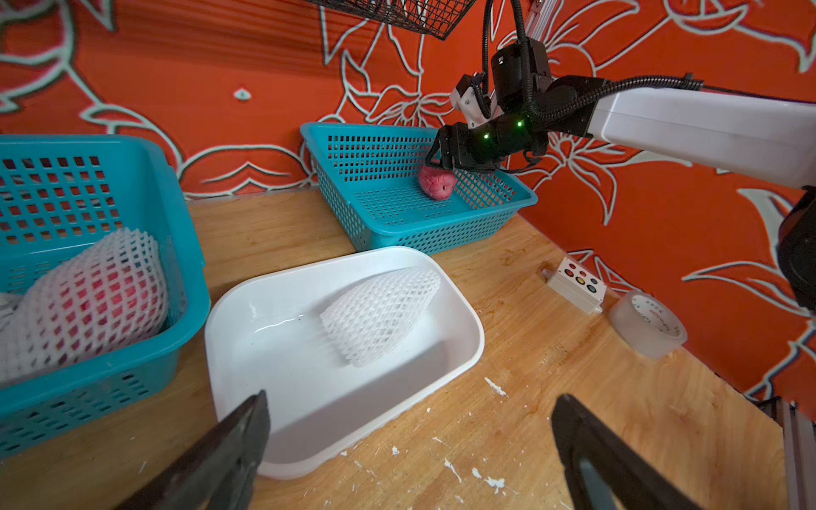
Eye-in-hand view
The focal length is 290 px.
Q1. If this photo were rotated 90 degrees counterclockwise, would the teal basket at pixel <80, 186> end up nearer the top or bottom?
Options: top | bottom
A1. bottom

Q2. Which way should the camera pan to bring the teal basket at pixel <80, 186> to the centre of the view, right or left?
Options: right | left
A2. left

